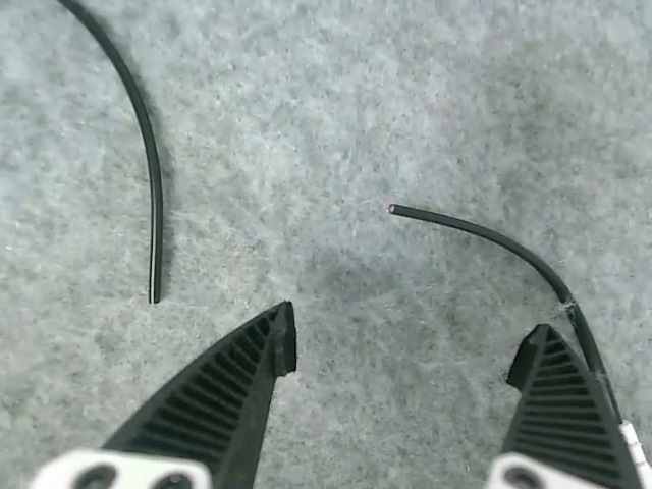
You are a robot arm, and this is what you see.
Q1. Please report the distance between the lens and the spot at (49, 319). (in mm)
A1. It's 142 mm away.

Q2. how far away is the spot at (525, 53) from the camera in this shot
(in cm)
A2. 16.8 cm or so.

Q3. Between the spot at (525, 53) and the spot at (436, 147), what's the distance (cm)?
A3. Straight line: 4.8 cm.

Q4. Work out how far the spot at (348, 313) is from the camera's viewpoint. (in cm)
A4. 15.8 cm, roughly.

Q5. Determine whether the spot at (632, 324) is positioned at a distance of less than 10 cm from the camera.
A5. nope

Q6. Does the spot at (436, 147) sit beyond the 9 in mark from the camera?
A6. nope

